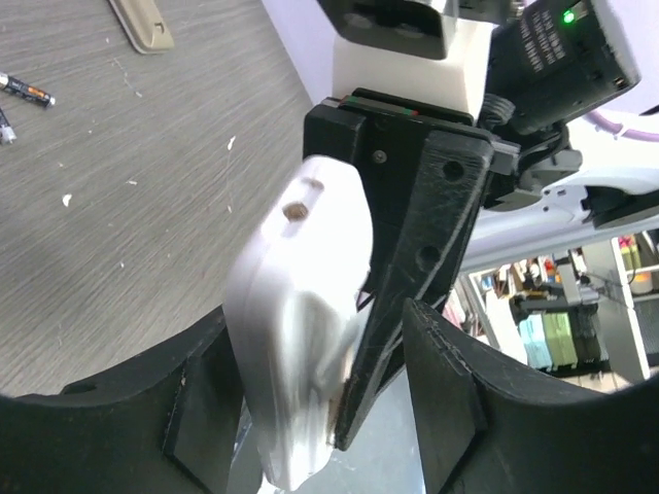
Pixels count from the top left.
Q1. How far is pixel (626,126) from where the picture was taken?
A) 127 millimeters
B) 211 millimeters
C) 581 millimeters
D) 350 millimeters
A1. D

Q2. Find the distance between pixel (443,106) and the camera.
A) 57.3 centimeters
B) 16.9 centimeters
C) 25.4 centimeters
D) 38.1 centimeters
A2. B

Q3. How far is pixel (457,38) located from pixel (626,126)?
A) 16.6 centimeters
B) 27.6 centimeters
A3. B

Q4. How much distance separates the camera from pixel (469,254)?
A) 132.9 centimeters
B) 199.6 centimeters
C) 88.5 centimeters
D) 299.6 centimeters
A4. C

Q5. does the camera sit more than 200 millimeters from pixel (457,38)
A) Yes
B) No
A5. B

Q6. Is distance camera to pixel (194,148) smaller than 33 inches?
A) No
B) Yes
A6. B

